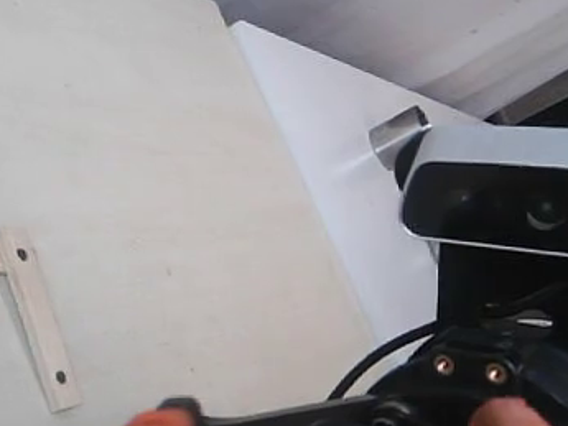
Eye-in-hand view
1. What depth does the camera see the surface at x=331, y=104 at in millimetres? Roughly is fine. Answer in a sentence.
The surface at x=331, y=104 sits about 1160 mm away.
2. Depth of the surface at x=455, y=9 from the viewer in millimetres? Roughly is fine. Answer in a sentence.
I'd estimate 1492 mm.
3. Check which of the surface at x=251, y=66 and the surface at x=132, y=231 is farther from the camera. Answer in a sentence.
I'd go with the surface at x=251, y=66.
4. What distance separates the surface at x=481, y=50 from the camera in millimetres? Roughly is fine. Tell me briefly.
Somewhere near 1740 mm.
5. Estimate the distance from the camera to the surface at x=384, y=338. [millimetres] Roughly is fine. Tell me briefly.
Looks like 913 mm.
